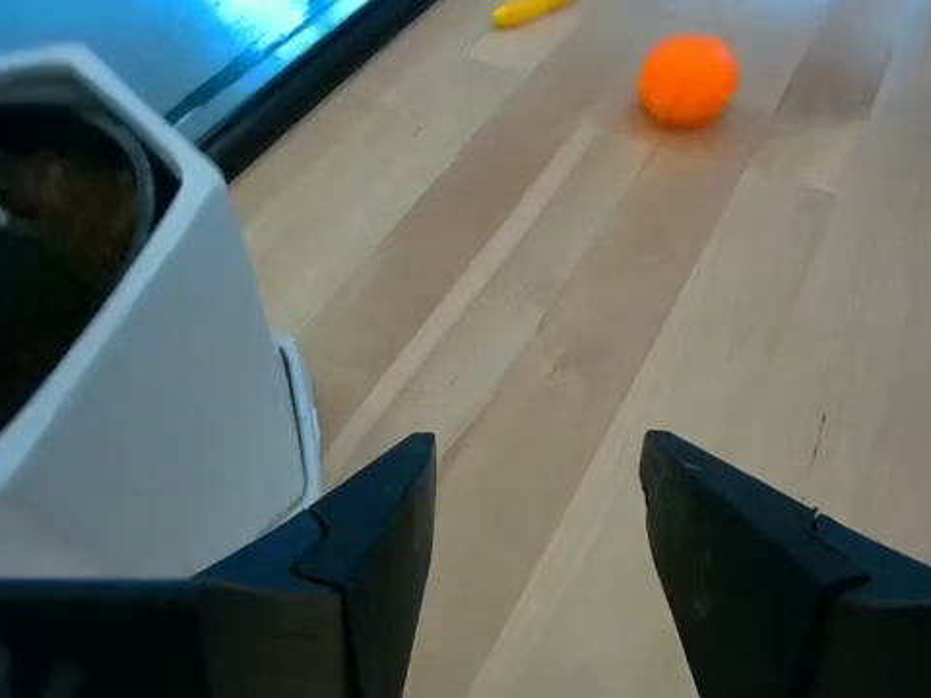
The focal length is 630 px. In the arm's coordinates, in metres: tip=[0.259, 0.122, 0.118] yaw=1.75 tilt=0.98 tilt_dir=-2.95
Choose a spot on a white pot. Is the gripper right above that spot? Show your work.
White pot: pixel (144, 468)
Spot straight below the gripper: (517, 633)
Offset right in the image ~ -0.085 m
Offset up in the image ~ 0.012 m
Image right, in the arm's axes = (cos(yaw), sin(yaw)) = (cos(1.75), sin(1.75)) = (-0.178, 0.984)
Image up, in the arm's axes = (-sin(yaw), cos(yaw)) = (-0.984, -0.178)
Move = offset right * image right + offset up * image up = -0.085 * (-0.178, 0.984) + 0.012 * (-0.984, -0.178) = (0.003, -0.086) m
Goal = tip + move = (0.259, 0.122) + (0.003, -0.086) = (0.262, 0.036) m
Length of the move = sqrt(0.003**2 + (-0.086)**2) = 0.086 m
Lined up (within 0.02 m)? 0.086 >= 0.02, so no
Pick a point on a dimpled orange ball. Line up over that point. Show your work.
Dimpled orange ball: pixel (687, 88)
Spot straight below the gripper: (517, 633)
Offset right in the image ~ 0.100 m
Offset up in the image ~ 0.264 m
Image right, in the arm's axes = (cos(yaw), sin(yaw)) = (cos(1.75), sin(1.75)) = (-0.178, 0.984)
Image up, in the arm's axes = (-sin(yaw), cos(yaw)) = (-0.984, -0.178)
Move = offset right * image right + offset up * image up = 0.100 * (-0.178, 0.984) + 0.264 * (-0.984, -0.178) = (-0.278, 0.051) m
Goal = tip + move = (0.259, 0.122) + (-0.278, 0.051) = (-0.019, 0.173) m
Length of the move = sqrt((-0.278)**2 + 0.051**2) = 0.283 m
Lined up before moving (within 0.02 m)? 0.283 >= 0.02, so no
